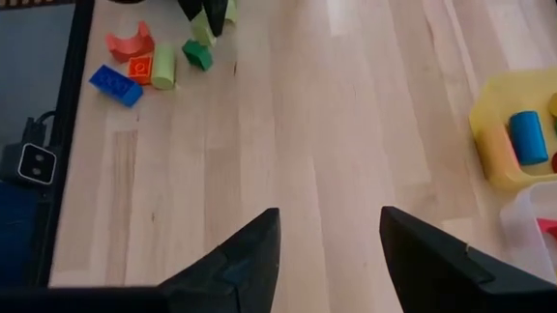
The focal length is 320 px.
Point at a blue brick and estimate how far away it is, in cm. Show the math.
Location: (108, 80)
Edge pixels: (95, 72), (138, 98)
Size in the image = √((138 − 95)² + (98 − 72)²) = 50 px
Real size ≈ 6.8 cm
Depth = focal length × real size ÷ size in the image = 320 × 6.8 ÷ 50 = 43.5 cm
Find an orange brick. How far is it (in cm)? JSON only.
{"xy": [140, 63], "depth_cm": 43.3}
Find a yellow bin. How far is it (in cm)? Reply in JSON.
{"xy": [518, 91], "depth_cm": 39.1}
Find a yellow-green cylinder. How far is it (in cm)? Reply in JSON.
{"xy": [163, 59], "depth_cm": 43.6}
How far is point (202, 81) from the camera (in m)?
0.45
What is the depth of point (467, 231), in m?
0.36
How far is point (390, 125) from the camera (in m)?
0.41
